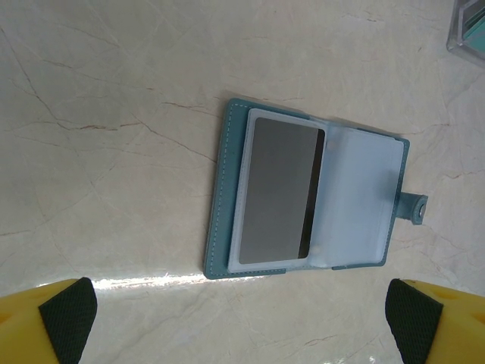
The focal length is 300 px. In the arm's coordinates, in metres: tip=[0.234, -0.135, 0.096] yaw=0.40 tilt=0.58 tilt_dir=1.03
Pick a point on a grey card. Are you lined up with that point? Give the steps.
Grey card: pixel (279, 191)
Going straight down, the gripper lands at: (170, 230)
Offset right in the image ≈ 0.065 m
Offset up in the image ≈ 0.019 m
Image right, in the arm's axes = (cos(yaw), sin(yaw)) = (cos(0.40), sin(0.40)) = (0.921, 0.389)
Image up, in the arm's axes = (-sin(yaw), cos(yaw)) = (-0.389, 0.921)
Move = offset right × image right + offset up × image up = 0.065 × (0.921, 0.389) + 0.019 × (-0.389, 0.921) = (0.052, 0.043) m
Target = tip + move = (0.234, -0.135) + (0.052, 0.043) = (0.286, -0.092) m
Length of the move = √(0.052² + 0.043²) = 0.067 m
Lined up (within 0.02 m)? 0.067 ≥ 0.02, so no
